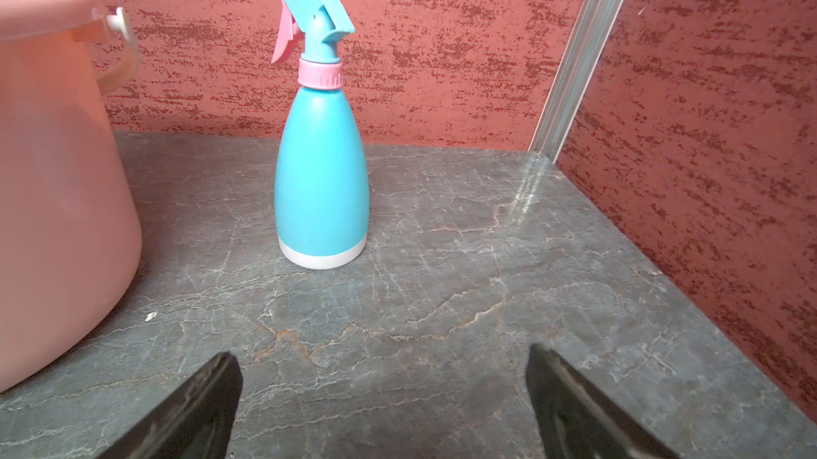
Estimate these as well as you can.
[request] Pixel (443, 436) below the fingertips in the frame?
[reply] yes
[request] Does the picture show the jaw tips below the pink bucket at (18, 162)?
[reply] yes
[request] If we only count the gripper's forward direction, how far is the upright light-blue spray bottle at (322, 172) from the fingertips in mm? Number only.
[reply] 144
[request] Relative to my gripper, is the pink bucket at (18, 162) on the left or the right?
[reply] left
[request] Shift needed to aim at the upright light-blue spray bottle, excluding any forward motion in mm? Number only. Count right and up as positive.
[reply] -44, 1
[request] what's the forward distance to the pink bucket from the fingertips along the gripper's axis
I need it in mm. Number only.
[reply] 62
